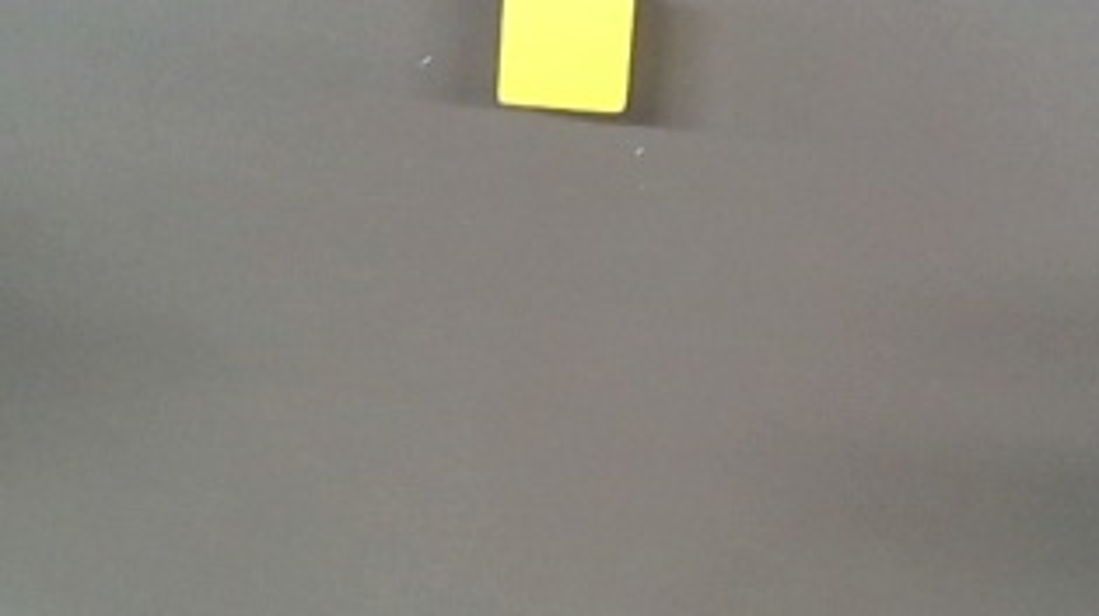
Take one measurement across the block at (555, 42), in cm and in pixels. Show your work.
Physical span ≈ 4.9 cm
Edges: (503, 39), (632, 48)
Span in the image = √((632 − 503)² + (48 − 39)²) = 129 px
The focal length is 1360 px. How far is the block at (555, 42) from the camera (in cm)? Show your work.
Depth = focal length × physical span / span in the image = 1360 × 4.9 / 129 = 51.7 cm
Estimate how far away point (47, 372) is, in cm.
59.7
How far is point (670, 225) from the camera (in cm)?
57.9
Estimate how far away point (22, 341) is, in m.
0.594
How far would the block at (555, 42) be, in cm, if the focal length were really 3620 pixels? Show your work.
Depth = focal length × physical span / span in the image = 3620 × 4.9 / 129 = 137.5 cm
